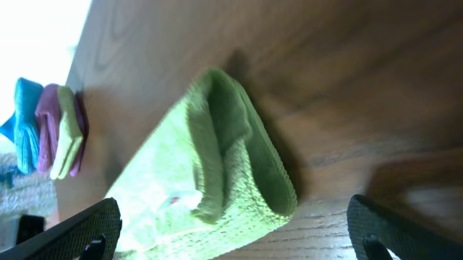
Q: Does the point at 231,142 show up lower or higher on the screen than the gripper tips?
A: higher
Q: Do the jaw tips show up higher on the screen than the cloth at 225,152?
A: no
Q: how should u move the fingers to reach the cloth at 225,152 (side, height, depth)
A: left by 0.2 cm / up by 0.3 cm / forward by 4.5 cm
